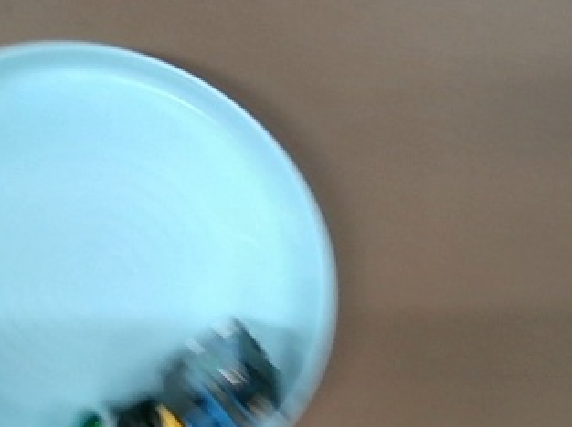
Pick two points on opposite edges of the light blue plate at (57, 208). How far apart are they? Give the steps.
Real size: about 14.5 cm
Edges: (46, 43), (104, 407)
Size in pixels = sqrt((104 - 46)^2 + (407 - 43)^2) = 369 px
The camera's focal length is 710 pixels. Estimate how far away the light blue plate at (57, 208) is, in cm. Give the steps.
Distance = focal length * real size / size in pixels = 710 * 14.5 / 369 = 27.9 cm
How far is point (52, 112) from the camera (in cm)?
25.5
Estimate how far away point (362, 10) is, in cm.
24.7
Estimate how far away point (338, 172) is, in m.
0.27
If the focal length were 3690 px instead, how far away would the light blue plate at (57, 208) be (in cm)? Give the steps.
Distance = focal length * real size / size in pixels = 3690 * 14.5 / 369 = 145.0 cm
